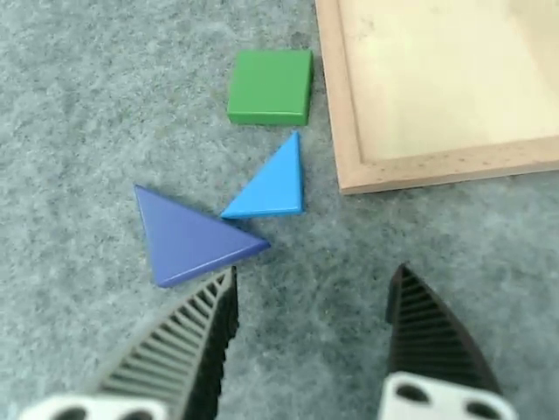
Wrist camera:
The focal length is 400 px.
From where the picture was taken, the dark blue triangle near 187,241 is about 16.1 centimeters away.
The surface at 276,393 is at a depth of 15.5 centimeters.
The dark blue triangle near 187,241 lies at a distance from the light blue triangle near 269,185 of about 4.1 centimeters.
